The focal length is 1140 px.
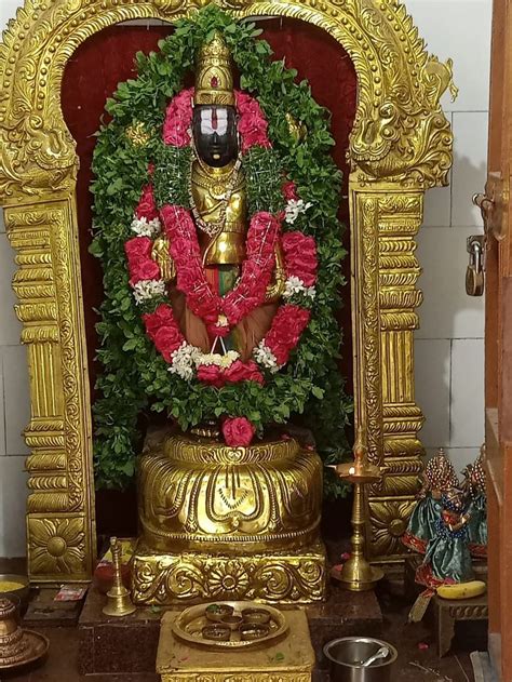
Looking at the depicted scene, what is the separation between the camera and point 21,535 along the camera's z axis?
5.42m

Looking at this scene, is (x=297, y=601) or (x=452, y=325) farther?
(x=452, y=325)

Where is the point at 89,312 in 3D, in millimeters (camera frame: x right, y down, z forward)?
(-722, -121, 4934)

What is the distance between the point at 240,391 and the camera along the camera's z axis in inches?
179

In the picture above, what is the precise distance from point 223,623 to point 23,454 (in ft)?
5.92

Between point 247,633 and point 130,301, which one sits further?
point 130,301

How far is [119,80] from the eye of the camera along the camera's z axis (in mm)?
4789

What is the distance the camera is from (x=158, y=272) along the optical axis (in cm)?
452

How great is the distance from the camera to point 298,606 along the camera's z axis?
14.1 ft

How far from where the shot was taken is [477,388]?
536cm

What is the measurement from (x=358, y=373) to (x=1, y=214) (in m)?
1.82

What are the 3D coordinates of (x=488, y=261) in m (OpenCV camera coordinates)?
(0.68, -0.23, 3.32)

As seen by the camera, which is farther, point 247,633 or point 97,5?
point 97,5

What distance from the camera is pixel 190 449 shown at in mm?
4480

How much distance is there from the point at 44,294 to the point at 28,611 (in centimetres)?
128

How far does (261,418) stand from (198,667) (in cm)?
119

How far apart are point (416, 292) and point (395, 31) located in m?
1.06

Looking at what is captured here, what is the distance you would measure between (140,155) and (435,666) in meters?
2.27

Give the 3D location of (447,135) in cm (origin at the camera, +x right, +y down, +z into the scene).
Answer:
(78, -83, 463)

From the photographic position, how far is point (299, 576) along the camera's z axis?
4316 mm

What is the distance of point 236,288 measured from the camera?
4.51 meters
